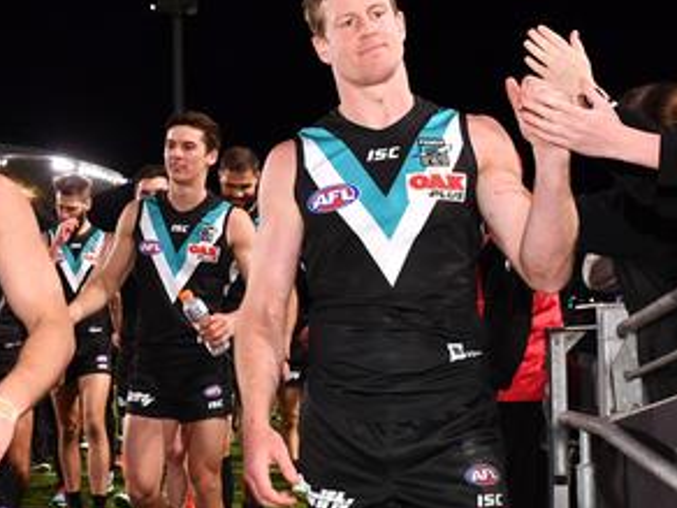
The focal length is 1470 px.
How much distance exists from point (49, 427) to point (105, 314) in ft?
15.9

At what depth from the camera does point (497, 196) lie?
4257 mm

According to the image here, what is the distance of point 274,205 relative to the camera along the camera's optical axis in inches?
174

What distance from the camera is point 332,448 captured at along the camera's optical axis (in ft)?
13.8

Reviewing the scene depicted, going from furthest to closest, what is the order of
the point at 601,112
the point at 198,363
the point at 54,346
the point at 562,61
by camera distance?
the point at 198,363, the point at 54,346, the point at 562,61, the point at 601,112

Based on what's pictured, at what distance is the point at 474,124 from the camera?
14.4 feet

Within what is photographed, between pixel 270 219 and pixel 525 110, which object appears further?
pixel 270 219

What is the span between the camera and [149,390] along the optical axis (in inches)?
312

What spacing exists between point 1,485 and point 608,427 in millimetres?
1972

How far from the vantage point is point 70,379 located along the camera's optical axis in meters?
11.1

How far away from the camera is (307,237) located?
173 inches

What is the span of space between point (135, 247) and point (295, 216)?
3.71 m

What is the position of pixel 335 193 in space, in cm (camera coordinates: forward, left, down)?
(433, 1, -18)

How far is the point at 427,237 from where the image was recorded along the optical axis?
168 inches

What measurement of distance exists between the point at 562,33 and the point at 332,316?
127cm

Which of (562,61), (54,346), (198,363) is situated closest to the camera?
(562,61)

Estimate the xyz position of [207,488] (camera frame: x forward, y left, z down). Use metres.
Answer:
(7.58, 0.68, 1.21)

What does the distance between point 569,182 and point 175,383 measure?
441cm

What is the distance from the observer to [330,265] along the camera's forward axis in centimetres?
433

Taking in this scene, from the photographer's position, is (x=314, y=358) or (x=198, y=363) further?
(x=198, y=363)

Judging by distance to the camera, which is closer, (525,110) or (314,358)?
(525,110)

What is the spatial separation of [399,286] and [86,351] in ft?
22.1

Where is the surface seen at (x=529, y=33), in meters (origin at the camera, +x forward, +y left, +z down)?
(3.43, -0.44, -0.51)
